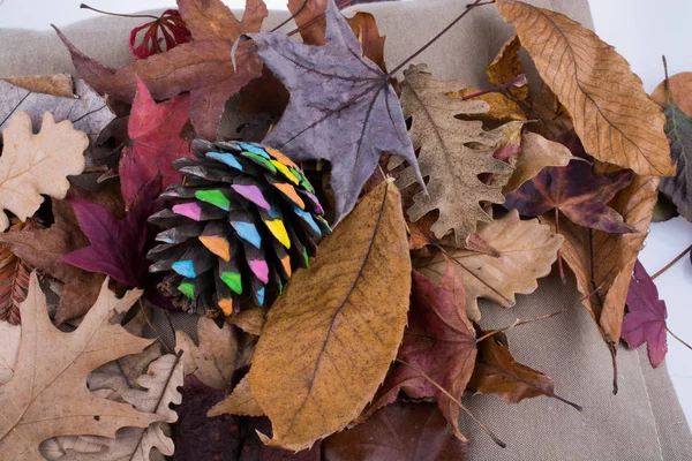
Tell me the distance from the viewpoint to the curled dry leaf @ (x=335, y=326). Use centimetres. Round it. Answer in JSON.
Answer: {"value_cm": 35}
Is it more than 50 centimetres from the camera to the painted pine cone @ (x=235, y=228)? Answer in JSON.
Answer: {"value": false}
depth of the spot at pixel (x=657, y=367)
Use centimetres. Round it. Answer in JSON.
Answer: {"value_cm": 44}
